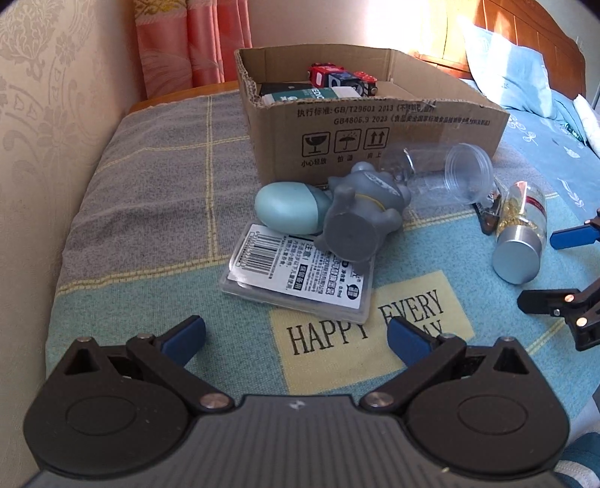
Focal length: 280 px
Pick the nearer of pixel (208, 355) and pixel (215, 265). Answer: Pixel (208, 355)
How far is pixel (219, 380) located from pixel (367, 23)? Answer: Approx. 128.6cm
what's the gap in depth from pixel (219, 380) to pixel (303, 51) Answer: Approx. 19.4cm
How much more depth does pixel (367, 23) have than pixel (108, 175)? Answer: Approx. 61.7cm
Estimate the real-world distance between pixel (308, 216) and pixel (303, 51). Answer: Approx. 31.3cm
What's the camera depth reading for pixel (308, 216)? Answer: Approx. 16.4cm
